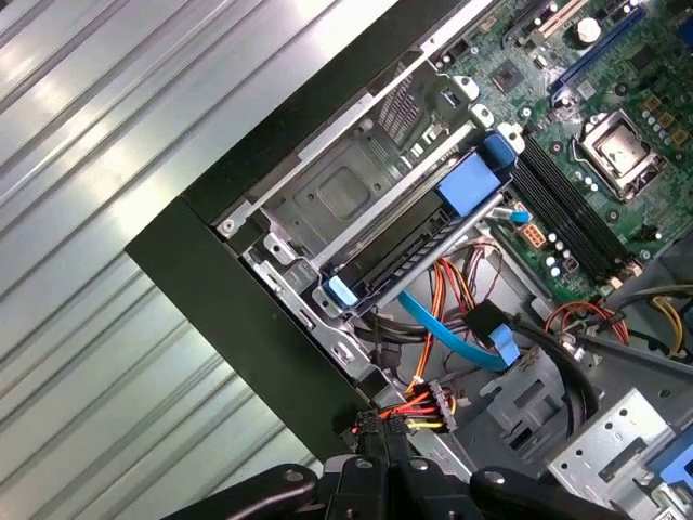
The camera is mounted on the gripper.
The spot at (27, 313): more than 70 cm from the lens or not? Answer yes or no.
no
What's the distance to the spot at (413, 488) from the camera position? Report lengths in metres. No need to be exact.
0.11 m
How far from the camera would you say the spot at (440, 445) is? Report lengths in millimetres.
206 mm
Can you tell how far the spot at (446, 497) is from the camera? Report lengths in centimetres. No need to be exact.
10 cm
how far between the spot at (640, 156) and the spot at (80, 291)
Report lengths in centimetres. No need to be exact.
49 cm
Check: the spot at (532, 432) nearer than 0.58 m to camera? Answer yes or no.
yes
